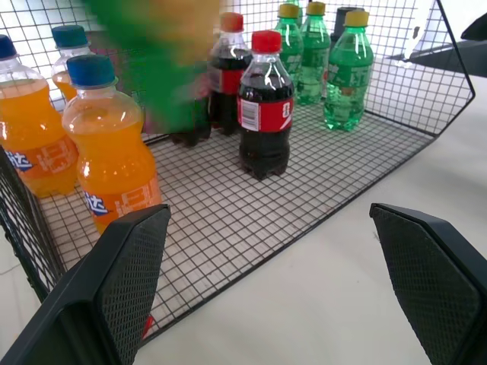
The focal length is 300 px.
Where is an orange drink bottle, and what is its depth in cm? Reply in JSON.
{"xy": [102, 119], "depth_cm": 20.6}
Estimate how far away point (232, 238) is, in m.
0.279
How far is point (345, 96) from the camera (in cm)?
41.4
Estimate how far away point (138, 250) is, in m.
0.075
